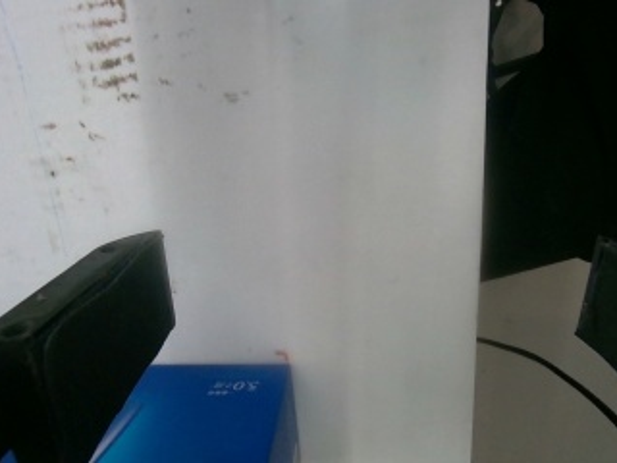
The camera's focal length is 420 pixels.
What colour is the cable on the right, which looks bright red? It's black, not red.
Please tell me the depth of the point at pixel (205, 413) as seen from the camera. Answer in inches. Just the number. 11
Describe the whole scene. Dark gripper fingers reach in from the left and right over a whitish surface with brownish marks near the top left. A blue box with pale printing sits at the bottom left. Past the surface's right edge there is a large black shape and a thin black cable over a paler area.
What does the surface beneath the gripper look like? It is a smooth, whitish surface with some brown scuff marks on it.
